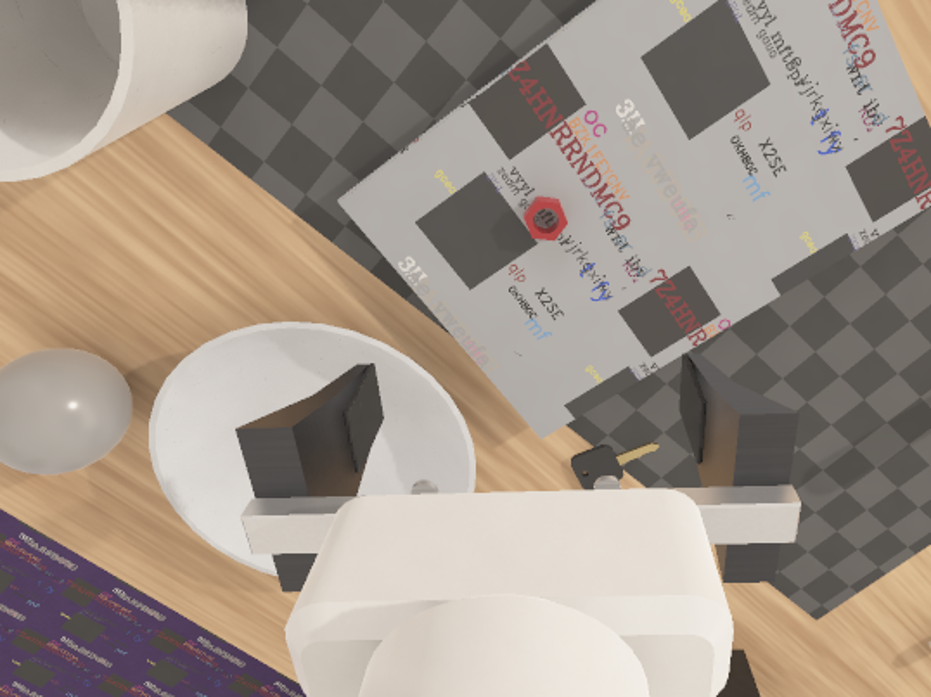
**Question:** How far must I push the gripper forward so the fingertips line up with the nut, in millimeters?
**Answer:** 111

**Question:** Robot self-check: advance 50mm in gripper direction; still short of the book?
**Answer:** Yes.

**Question:** Should you shift left or right to be lined up with the cup?
**Answer:** left

